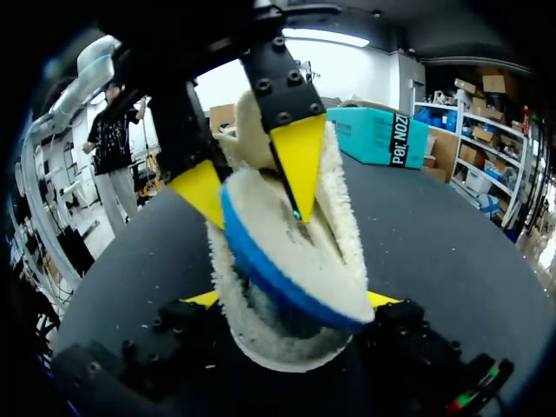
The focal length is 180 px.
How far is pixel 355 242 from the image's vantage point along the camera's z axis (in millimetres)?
89

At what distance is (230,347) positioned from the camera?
8.6 cm

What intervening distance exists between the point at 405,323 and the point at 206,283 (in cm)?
13.5

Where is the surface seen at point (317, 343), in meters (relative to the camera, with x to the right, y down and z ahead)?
(0.012, 0.054, 0.068)

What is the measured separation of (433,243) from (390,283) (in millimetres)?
95

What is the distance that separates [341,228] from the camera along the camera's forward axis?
3.57 inches

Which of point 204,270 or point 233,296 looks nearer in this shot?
point 233,296

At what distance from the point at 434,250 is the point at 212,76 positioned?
3.665 m

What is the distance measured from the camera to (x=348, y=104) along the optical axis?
1518 millimetres

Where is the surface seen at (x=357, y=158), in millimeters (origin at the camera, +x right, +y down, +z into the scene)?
(180, -169, 441)

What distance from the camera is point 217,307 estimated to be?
0.080m

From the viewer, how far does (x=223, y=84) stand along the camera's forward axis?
2363 millimetres

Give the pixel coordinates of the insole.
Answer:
(287, 252)

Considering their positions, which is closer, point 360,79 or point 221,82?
point 221,82

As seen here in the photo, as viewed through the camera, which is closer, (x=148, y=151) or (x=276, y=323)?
(x=276, y=323)

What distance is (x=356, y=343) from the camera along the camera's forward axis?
0.282ft

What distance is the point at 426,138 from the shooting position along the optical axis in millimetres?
379

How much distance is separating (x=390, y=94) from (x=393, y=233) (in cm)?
430.8
